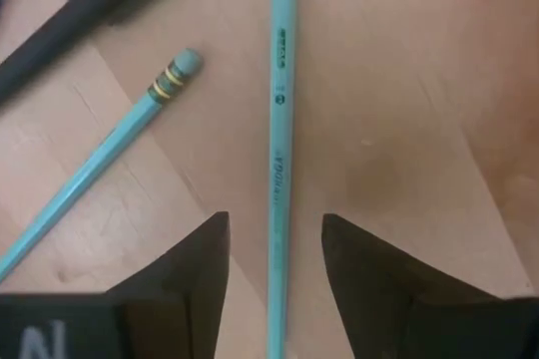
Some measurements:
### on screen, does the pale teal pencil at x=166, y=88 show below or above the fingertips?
above

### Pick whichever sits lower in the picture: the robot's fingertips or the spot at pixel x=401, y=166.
the robot's fingertips

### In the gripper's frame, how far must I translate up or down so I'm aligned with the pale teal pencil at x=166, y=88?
up by 4.5 cm

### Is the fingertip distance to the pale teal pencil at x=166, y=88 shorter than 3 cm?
no

